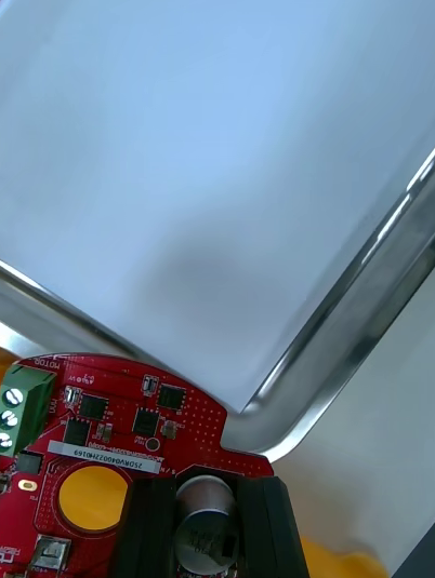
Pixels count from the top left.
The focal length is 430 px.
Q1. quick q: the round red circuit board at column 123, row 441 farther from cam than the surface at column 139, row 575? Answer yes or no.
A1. Yes.

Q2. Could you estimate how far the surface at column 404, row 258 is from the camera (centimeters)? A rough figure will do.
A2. Around 22 cm.

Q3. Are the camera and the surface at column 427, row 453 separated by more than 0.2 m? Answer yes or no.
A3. Yes.

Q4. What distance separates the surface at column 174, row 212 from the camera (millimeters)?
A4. Around 216 mm.

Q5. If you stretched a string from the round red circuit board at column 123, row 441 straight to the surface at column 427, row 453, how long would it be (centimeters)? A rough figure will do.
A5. Around 23 cm.

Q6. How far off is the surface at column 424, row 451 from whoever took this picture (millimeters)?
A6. Around 270 mm.

